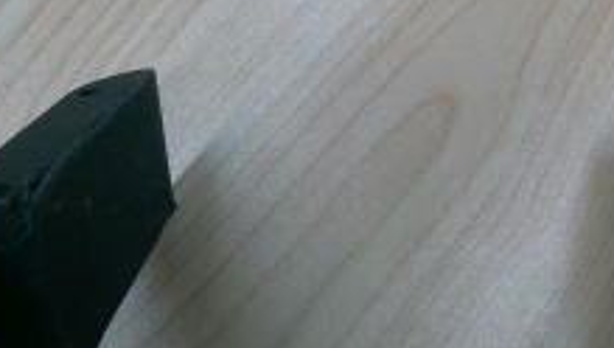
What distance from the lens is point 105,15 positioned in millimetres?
120

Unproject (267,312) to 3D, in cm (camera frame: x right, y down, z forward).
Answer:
(-0.6, 2.2, 10.0)

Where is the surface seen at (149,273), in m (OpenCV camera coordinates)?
(-0.025, 0.016, 0.104)

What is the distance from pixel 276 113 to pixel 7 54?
0.172 feet

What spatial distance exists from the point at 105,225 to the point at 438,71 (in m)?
0.064

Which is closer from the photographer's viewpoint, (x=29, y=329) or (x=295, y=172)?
(x=29, y=329)

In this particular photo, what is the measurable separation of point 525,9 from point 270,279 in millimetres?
70

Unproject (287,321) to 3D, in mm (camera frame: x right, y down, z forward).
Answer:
(-3, 23, 99)

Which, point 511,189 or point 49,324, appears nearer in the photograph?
point 49,324

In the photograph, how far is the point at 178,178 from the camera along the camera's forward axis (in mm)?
109

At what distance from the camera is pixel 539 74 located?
0.109 metres

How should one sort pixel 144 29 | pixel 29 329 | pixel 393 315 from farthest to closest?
1. pixel 144 29
2. pixel 393 315
3. pixel 29 329

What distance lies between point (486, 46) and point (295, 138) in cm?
4.0

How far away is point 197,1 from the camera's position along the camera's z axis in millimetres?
120

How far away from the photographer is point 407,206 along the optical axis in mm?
103

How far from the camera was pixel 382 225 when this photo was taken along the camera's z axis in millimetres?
103

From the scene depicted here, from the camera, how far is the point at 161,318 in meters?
0.101

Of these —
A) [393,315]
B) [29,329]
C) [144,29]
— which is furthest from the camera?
[144,29]

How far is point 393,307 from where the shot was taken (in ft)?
0.322

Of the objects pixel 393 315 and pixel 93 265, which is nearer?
pixel 93 265

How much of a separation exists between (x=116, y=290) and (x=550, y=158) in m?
0.073

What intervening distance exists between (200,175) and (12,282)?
0.045 m

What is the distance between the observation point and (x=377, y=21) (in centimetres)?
11.5
